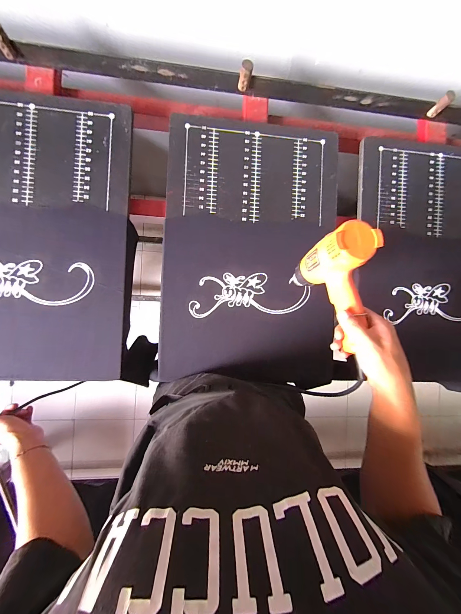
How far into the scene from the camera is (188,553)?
0.648 ft

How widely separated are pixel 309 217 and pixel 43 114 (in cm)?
62.0

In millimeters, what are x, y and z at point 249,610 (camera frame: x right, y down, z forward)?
(12, 202, 167)

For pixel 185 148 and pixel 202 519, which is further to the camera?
pixel 185 148

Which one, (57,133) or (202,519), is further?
(57,133)

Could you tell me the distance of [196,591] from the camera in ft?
0.58

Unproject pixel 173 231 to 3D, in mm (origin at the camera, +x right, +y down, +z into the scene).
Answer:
(-125, -167, 554)

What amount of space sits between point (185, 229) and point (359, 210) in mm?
437

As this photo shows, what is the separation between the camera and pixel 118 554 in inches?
8.05

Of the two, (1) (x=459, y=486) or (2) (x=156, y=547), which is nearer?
(2) (x=156, y=547)

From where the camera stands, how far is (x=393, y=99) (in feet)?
2.02

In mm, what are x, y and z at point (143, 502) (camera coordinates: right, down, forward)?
(-85, 191, 244)

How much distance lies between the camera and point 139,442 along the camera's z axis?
15.97 inches

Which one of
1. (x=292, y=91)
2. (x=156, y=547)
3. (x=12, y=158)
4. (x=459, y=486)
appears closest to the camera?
(x=156, y=547)

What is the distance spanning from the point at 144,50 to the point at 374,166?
1.13 m

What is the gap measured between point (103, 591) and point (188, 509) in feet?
0.24

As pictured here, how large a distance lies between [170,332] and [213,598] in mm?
424

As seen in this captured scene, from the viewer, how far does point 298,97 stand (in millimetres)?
587

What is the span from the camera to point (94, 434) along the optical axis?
4.865 feet

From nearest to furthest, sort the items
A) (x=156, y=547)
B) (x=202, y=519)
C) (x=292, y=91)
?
(x=156, y=547)
(x=202, y=519)
(x=292, y=91)

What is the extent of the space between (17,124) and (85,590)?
2.507ft

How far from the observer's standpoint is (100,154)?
0.55 meters

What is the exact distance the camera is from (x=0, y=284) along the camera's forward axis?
51.8cm
